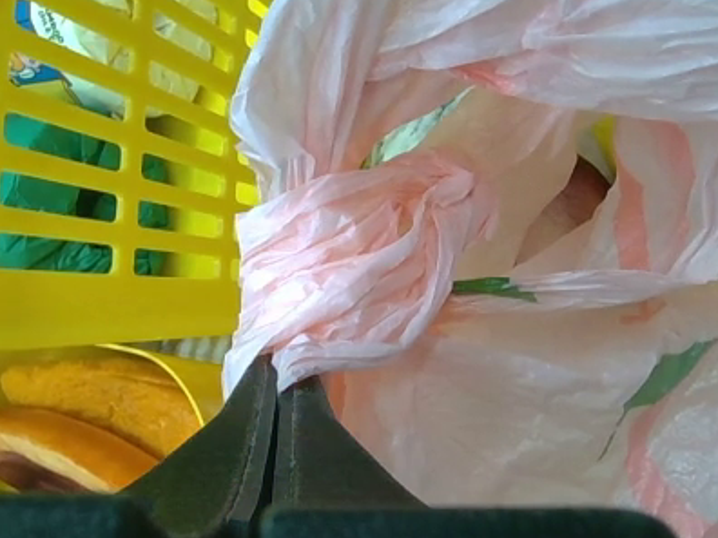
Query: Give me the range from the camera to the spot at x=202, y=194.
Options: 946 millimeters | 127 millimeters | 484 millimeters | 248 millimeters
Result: 248 millimeters
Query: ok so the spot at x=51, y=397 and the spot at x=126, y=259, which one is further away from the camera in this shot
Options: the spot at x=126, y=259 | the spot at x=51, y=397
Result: the spot at x=51, y=397
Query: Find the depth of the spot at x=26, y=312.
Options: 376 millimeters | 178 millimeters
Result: 178 millimeters
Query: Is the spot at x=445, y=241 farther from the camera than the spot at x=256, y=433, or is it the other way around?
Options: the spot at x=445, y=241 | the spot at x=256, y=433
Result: the spot at x=445, y=241
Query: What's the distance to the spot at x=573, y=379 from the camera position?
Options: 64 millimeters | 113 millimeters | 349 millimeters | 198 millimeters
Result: 198 millimeters
